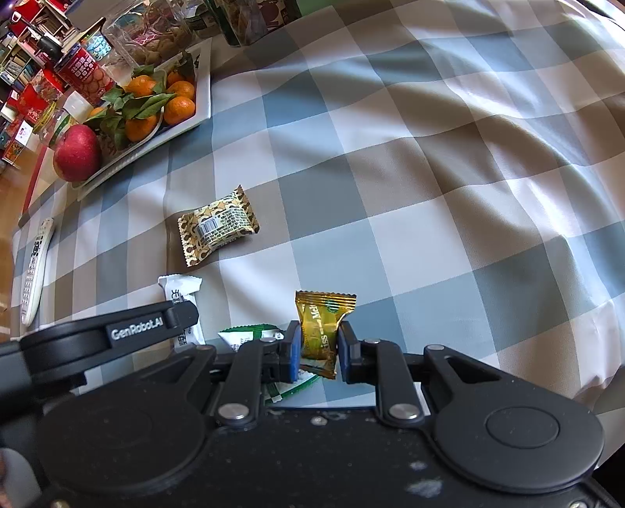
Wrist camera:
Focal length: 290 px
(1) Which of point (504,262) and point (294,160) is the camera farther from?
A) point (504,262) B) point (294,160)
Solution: B)
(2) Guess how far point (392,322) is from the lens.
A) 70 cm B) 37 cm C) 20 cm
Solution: C)
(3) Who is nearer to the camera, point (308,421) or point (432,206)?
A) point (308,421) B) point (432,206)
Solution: A)
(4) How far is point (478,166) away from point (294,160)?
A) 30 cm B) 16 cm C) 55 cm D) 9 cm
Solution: B)
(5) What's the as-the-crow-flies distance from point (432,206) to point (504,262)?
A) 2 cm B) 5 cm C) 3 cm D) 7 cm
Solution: D)
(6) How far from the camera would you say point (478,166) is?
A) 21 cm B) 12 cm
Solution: A)
